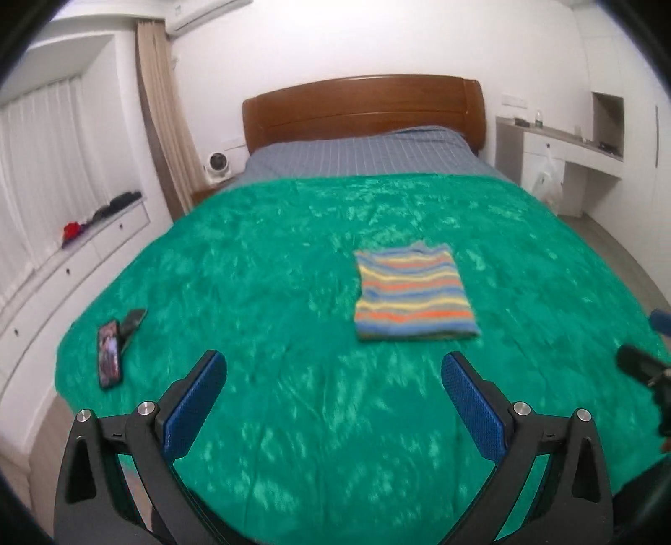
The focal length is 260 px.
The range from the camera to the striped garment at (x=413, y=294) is 16.1in.
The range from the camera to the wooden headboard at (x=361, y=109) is 60.6in.
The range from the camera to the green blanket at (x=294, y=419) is 11.1in.
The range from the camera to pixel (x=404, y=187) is 35.9in.
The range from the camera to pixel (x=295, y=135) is 67.2in.
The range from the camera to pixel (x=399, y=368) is 12.7in.
